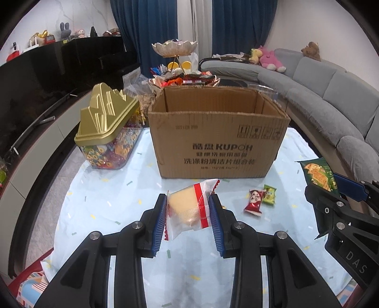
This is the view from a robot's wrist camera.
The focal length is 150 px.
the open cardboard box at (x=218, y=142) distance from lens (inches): 9.0
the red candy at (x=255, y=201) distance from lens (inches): 9.3
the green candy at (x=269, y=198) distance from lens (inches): 9.7
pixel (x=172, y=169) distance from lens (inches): 11.1
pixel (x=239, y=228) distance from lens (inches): 2.8
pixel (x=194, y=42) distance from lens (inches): 17.4
